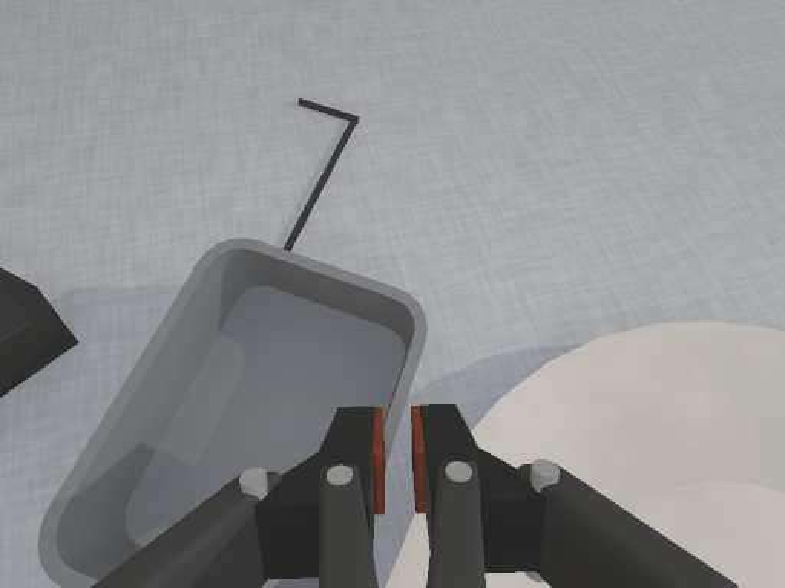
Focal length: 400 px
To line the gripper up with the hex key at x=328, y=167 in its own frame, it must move 7 cm up.
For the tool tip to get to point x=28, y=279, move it 14 cm to the left, 2 cm up and 6 cm forward.
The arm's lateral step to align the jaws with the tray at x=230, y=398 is 6 cm to the left.
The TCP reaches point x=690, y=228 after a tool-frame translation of 13 cm to the right, 4 cm up and 9 cm forward.
